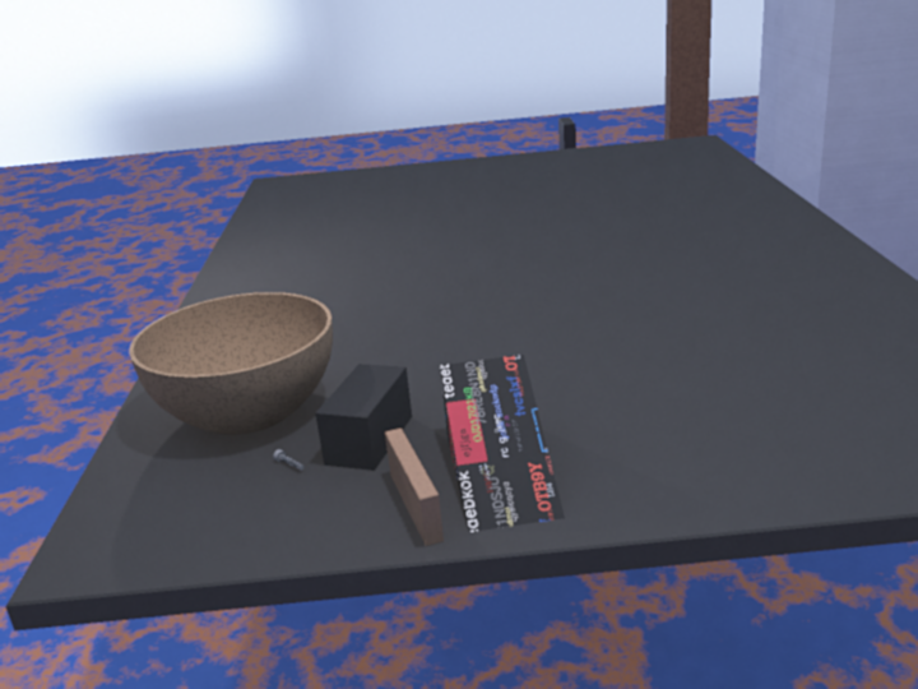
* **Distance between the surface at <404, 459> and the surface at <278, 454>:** 17 cm
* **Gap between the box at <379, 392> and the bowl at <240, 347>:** 3 cm
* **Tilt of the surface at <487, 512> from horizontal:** 25°
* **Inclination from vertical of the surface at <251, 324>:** 17°
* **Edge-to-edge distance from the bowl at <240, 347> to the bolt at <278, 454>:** 4 cm
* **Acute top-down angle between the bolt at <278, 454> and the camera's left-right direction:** 44°
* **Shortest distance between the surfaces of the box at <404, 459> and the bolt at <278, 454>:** 9 cm
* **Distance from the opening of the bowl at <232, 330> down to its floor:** 10 cm
